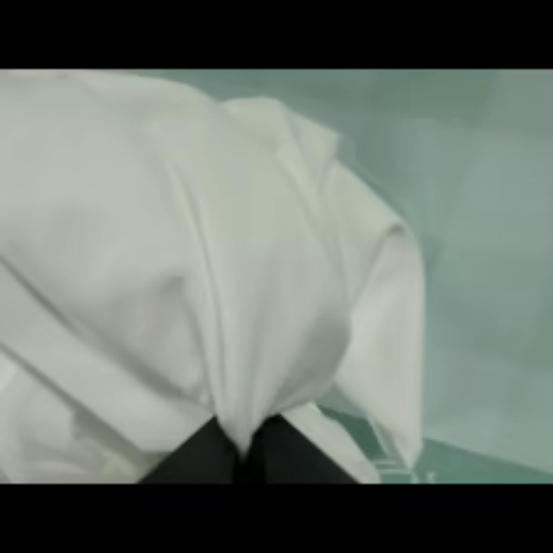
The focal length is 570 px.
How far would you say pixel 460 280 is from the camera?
0.21 metres

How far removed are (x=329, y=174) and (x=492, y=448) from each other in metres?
0.12

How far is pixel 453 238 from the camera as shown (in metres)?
0.21

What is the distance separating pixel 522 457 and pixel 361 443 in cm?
6.1

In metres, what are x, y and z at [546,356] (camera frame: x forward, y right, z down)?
(0.208, 0.112, 0.018)

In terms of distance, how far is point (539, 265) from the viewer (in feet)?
0.66

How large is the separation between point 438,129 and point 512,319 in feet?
0.24

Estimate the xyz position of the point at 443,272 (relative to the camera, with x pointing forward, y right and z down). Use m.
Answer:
(0.210, 0.075, -0.013)

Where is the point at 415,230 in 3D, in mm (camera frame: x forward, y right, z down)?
(208, 65, -28)

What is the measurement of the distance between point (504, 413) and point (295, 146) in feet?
0.42

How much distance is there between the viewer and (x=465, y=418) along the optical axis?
223 mm

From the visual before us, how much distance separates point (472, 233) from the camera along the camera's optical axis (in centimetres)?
20.3

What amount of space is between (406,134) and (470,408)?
0.11 meters

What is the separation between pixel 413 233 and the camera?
208mm

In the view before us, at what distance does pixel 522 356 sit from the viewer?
0.690 feet

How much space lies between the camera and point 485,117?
0.19 metres

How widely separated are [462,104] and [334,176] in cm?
4.8

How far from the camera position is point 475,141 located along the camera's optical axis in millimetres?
195
